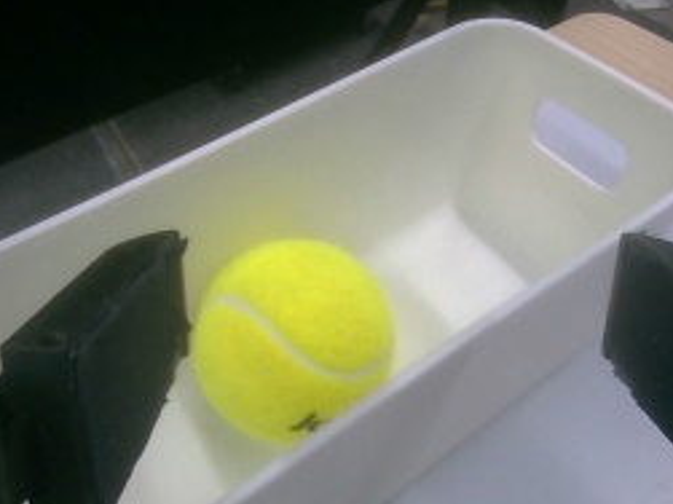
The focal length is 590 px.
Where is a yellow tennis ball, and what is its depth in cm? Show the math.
Pixel: (293, 339)
Edge pixels: (204, 394), (371, 277)
Span in the image = sqrt((371 - 204)^2 + (394 - 277)^2) = 204 px
Physical span ≈ 6.4 cm
Depth = focal length * physical span / span in the image = 590 * 6.4 / 204 = 18.5 cm
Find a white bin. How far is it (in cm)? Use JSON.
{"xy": [411, 167], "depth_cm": 23.6}
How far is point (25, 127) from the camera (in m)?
1.12
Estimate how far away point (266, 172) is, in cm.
19.3
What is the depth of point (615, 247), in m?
0.15
